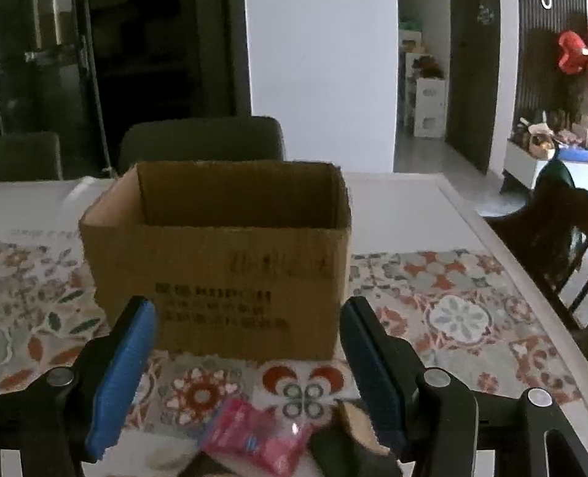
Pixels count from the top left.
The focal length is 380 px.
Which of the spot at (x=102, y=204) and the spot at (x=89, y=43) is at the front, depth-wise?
The spot at (x=102, y=204).
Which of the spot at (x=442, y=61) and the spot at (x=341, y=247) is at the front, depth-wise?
The spot at (x=341, y=247).
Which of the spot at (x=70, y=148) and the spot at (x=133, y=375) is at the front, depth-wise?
The spot at (x=133, y=375).
